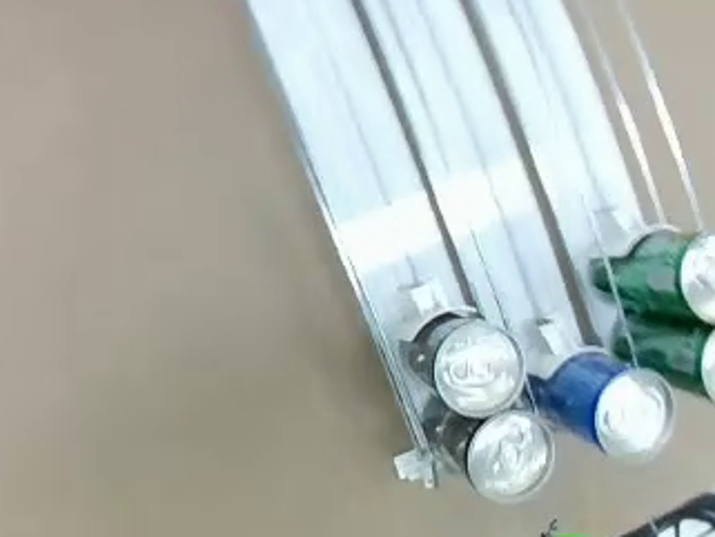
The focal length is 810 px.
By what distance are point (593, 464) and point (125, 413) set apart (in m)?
0.345

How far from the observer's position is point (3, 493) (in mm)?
515

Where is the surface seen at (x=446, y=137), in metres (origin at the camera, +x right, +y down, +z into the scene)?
(0.062, -0.091, 0.551)

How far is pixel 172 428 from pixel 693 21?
0.502 meters

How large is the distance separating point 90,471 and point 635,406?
360 millimetres

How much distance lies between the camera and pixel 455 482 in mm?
564

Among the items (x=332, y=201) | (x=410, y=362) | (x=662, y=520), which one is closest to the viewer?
(x=410, y=362)

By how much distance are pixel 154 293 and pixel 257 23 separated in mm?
196

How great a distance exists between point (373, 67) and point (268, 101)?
7.5cm

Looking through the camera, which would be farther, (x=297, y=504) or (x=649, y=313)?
(x=297, y=504)

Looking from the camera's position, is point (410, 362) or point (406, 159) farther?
point (406, 159)

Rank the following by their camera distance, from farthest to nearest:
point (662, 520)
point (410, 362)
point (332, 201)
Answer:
point (662, 520) > point (332, 201) > point (410, 362)

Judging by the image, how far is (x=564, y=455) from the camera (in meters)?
0.577

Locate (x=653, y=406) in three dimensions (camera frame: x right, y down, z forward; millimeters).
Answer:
(170, 75, 434)

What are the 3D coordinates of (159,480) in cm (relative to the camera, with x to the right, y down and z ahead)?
(-13.6, 14.6, 53.2)

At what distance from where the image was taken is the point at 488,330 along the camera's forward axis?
0.435m

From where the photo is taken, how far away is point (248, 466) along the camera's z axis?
0.541 m

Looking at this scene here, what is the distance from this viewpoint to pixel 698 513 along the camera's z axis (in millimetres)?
751

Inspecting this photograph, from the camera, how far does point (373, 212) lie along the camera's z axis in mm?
543

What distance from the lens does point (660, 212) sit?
582 mm

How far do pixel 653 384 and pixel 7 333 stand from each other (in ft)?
1.364

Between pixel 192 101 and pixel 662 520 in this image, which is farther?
pixel 662 520

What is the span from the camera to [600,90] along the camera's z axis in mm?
573
